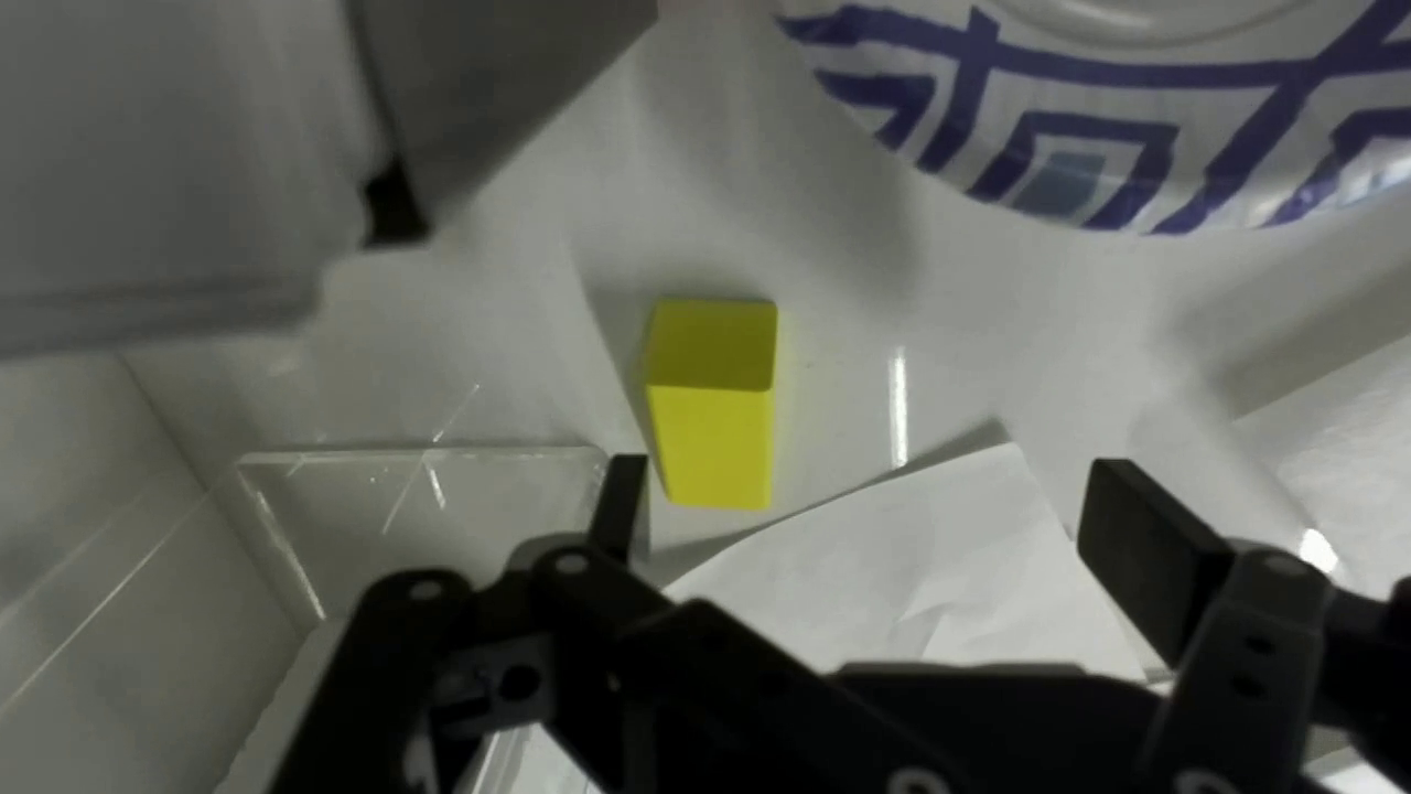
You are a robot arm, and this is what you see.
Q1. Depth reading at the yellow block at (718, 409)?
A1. 19.0 centimeters.

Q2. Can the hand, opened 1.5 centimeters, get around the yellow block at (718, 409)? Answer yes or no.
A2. No.

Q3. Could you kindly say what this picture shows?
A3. The picture shows a black gripper above a white surface with a yellow block, white paper, a clear plastic item and a blue-patterned white object.

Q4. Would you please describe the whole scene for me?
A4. A yellow block sits on a glossy white surface, with a black two-fingered gripper in the foreground. Around it are a piece of white paper, a clear plastic item, a grey object at the upper left, and a white item with a blue geometric pattern at the upper right.

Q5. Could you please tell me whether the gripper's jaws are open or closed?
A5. The gripper's jaws are open, with a wide gap between them.

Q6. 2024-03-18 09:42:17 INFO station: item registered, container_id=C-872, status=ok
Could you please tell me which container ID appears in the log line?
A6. The container ID in the log line is C-872.

